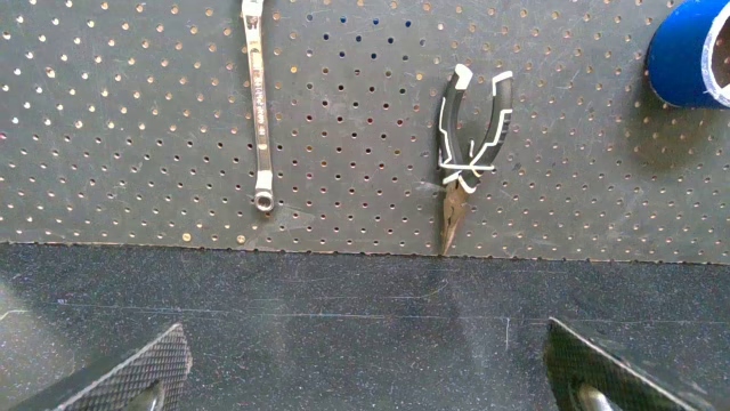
Sideways, where's the pegboard at <128, 155> compared to the fingertips in mm? Count right as positive.
=> -217
Work out how far left or right the blue tape roll at <686, 86> is from the claw. [mm] Use signs: + is right.
=> 235
Tell me whether the jaws would still fall short of the pegboard at <128, 155> once pushed 100 mm along their axis. True or false?
=> True.
What's the lateral misalignment of the wrench at <262, 199> relative to the jaws in mm? Use signs: + is right.
=> -100
Need depth of the blue tape roll at <686, 86> from the camera. [mm]
=> 279
How far do you have to raise or lower the gripper, in its own frame, to point straight at the blue tape roll at <686, 86> in mm? Positive means down.
=> -31
